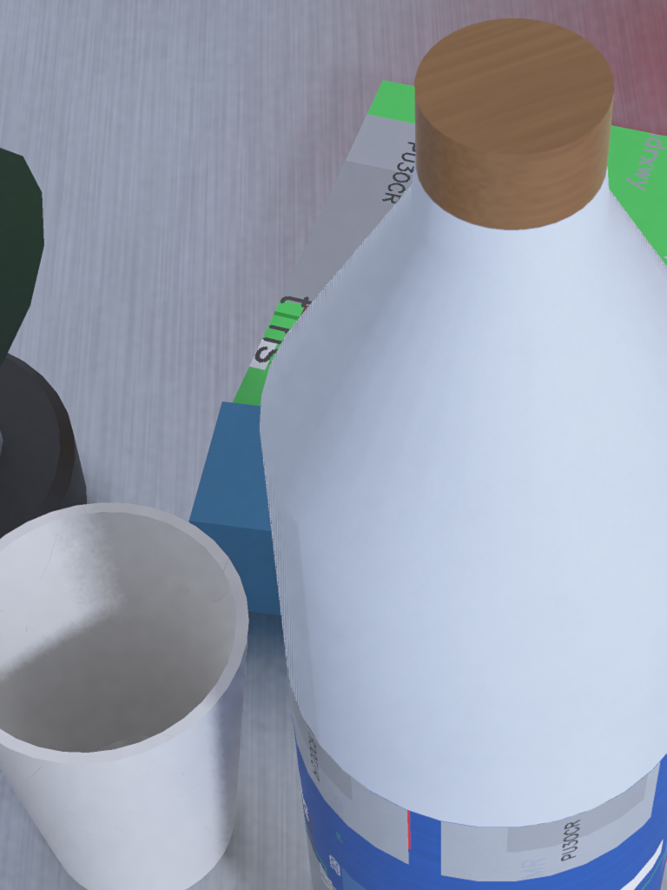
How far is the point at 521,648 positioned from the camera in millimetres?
348

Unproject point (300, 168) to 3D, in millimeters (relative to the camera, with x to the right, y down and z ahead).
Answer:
(-12, -101, 735)

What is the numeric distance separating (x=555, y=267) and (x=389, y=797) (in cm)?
13.5

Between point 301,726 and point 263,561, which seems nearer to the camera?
point 301,726

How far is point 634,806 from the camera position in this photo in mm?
414

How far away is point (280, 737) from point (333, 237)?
17.9cm

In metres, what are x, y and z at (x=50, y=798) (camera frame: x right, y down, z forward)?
(-0.070, 0.087, 0.501)

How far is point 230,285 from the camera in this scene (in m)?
0.70

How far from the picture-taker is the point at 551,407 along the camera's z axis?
0.32 m

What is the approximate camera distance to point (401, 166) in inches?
27.48

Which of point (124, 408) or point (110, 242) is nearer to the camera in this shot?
point (124, 408)

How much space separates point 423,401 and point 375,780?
105 mm

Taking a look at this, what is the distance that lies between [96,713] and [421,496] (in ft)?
0.87

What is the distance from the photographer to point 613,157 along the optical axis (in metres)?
0.70

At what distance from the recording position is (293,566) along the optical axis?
369 mm

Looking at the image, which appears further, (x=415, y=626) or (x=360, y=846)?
(x=360, y=846)

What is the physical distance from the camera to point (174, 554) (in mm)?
525

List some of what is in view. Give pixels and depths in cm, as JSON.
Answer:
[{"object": "cup", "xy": [120, 676], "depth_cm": 56.9}]
